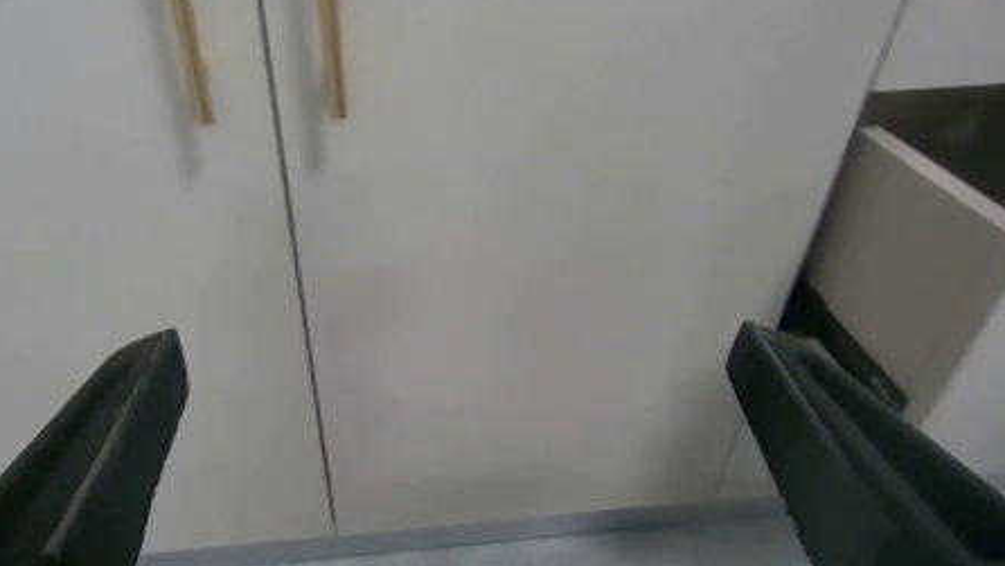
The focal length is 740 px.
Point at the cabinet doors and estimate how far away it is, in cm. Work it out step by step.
Position in the image: (544, 242)
Edge pixels: (303, 251), (803, 251)
Span in pixels = 803 - 303 = 500 px
Real span ~ 39.5 cm
Distance from the camera = focal length * real span / span in pixels = 740 * 39.5 / 500 = 58.5 cm
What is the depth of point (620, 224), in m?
0.544
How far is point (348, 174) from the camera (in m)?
0.489
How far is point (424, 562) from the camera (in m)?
0.868
